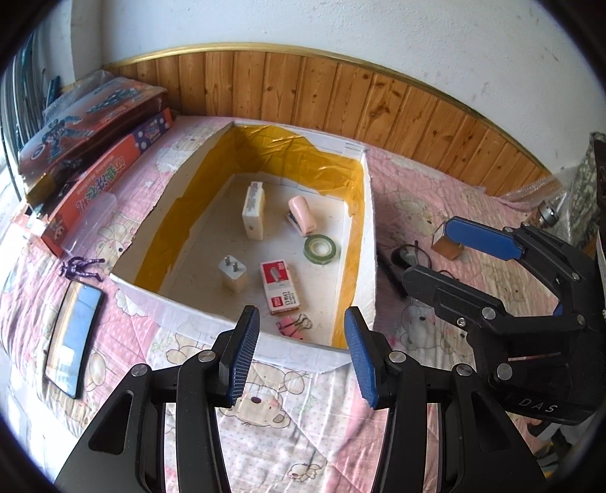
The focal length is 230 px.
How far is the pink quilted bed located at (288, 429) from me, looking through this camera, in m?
0.203 m.
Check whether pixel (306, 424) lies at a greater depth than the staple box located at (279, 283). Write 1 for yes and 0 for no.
0
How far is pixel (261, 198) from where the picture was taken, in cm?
Estimated at 32.6 cm.
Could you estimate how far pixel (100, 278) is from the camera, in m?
Roughly 0.259 m.
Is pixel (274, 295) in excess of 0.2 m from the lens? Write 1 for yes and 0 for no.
1
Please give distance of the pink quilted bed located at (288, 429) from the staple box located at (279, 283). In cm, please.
Roughly 18.0 cm in a straight line.
